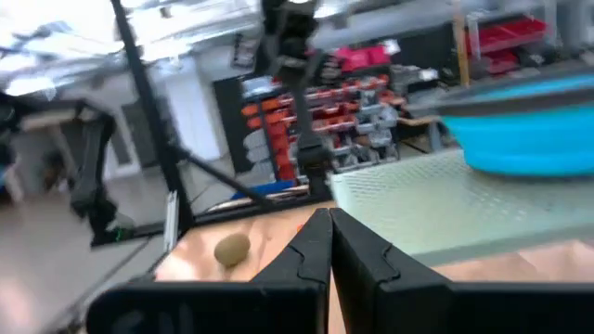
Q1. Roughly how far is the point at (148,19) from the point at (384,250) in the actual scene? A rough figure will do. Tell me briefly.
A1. 5.1 meters

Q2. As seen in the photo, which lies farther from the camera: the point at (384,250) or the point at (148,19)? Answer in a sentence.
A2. The point at (148,19) is the more distant one.

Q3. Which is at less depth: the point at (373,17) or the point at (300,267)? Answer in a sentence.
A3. The point at (300,267) is the nearer one.

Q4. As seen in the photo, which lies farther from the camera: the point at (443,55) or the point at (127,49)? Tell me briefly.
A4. The point at (443,55), by depth.

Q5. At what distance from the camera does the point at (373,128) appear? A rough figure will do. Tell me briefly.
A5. Around 2.4 meters.

